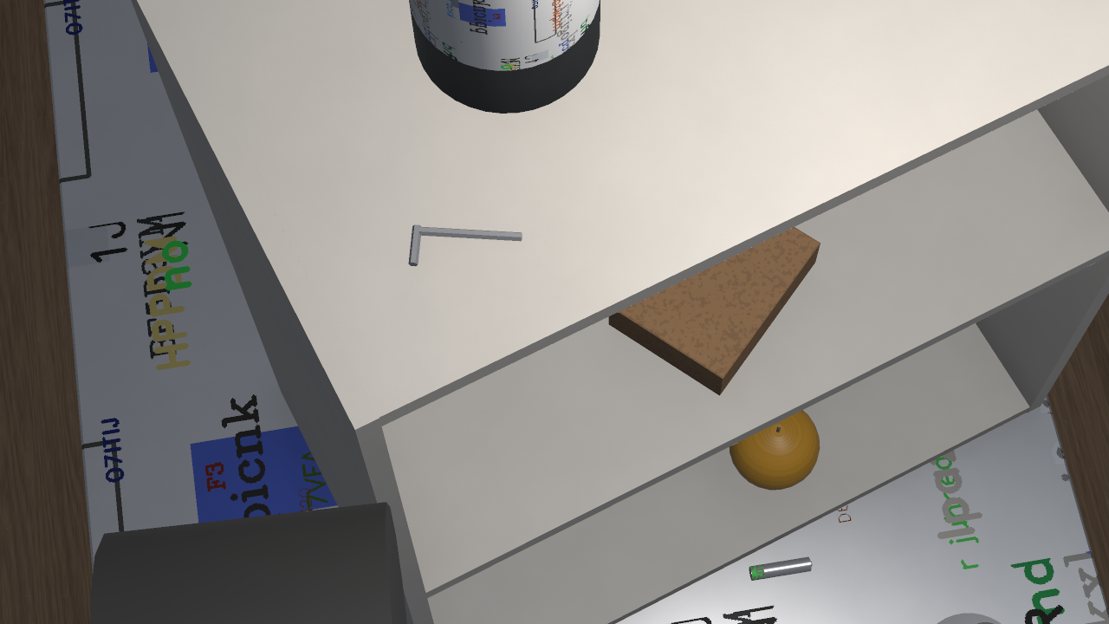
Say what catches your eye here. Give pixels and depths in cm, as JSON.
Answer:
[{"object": "battery", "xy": [780, 568], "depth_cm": 146.4}]

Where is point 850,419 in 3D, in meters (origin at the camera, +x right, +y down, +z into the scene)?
(0.220, 0.080, 1.506)

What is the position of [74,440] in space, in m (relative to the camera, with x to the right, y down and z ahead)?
(-0.564, 0.151, 2.384)

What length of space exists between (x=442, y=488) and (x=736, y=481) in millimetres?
367

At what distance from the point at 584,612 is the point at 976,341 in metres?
0.363

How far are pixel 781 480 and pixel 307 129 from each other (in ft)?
1.999

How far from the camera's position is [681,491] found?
1486 mm

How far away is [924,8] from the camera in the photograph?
0.964m

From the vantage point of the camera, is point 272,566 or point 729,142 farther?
point 729,142

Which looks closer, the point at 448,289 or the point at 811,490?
the point at 448,289

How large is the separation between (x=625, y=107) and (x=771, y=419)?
1.022 feet

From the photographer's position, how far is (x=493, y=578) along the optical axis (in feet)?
4.795

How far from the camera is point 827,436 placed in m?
1.501

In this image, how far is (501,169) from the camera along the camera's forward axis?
3.062 feet

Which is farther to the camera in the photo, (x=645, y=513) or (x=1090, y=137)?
(x=645, y=513)

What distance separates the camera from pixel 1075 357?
7.909 feet

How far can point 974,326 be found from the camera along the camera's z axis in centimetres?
153.4

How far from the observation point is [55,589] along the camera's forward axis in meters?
2.314
